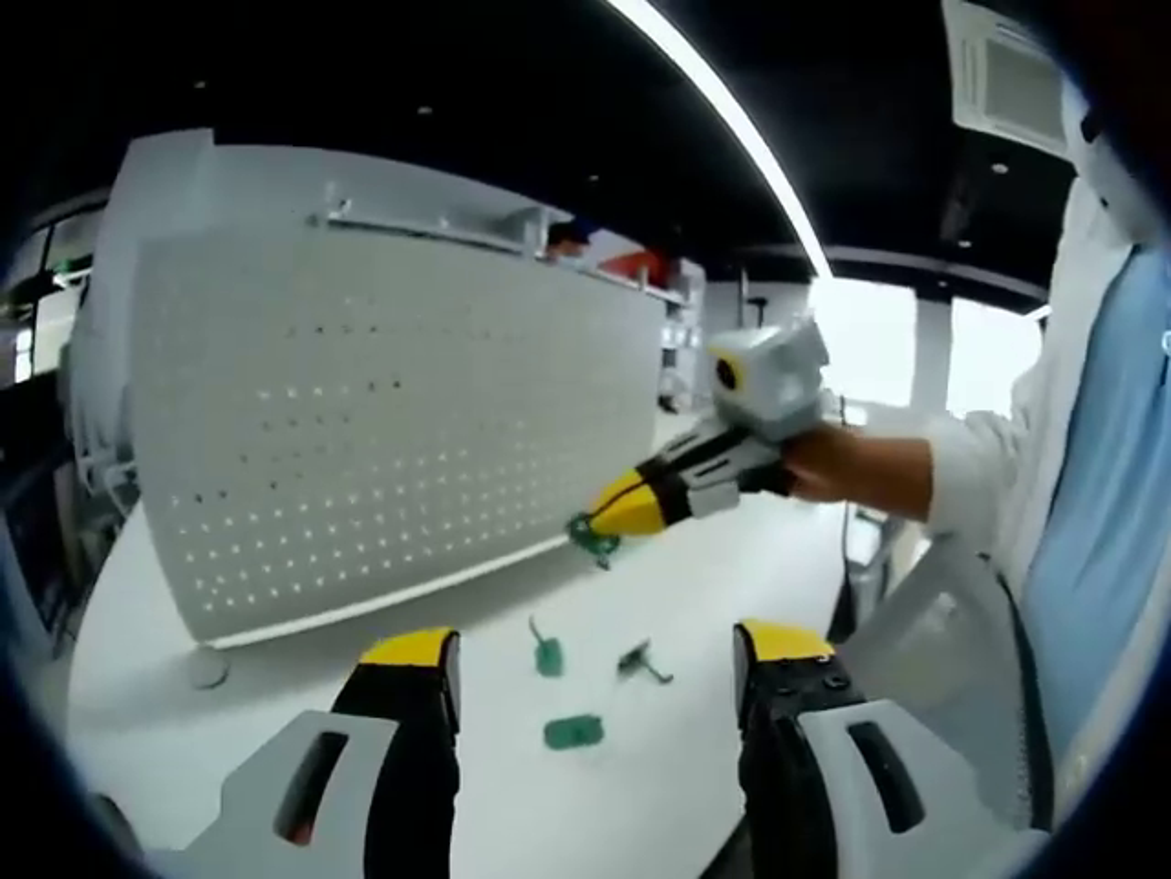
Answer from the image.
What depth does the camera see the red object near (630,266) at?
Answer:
Looking through the camera, the red object near (630,266) is about 432.2 centimetres away.
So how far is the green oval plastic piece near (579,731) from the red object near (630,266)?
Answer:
The green oval plastic piece near (579,731) and the red object near (630,266) sit about 476.1 centimetres from each other.
